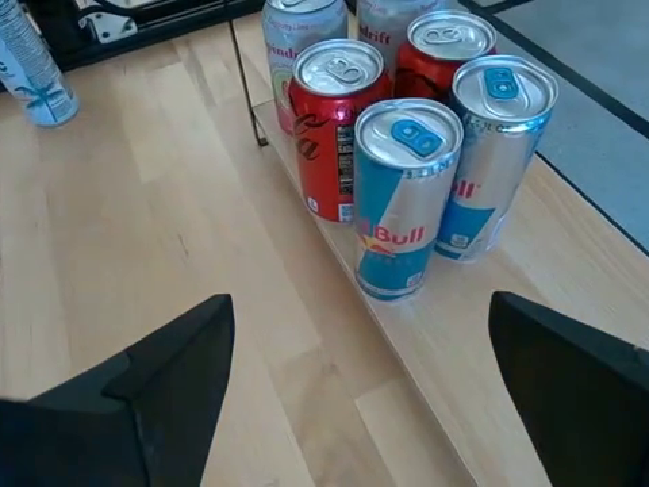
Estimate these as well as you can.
The direct distance between the spot at pixel (188, 144) and the red can at (337, 125) works out to 26.7 cm.
The z-distance from the camera to the red can at (337, 125) is 26.2 cm.
Out of the spot at pixel (292, 277) and the spot at pixel (149, 196), the one further from the camera is the spot at pixel (149, 196).
In this image, the depth of the spot at pixel (252, 45) is roughly 57.5 cm.
From the viewpoint of this photo, the spot at pixel (319, 367) is 33.2 cm away.
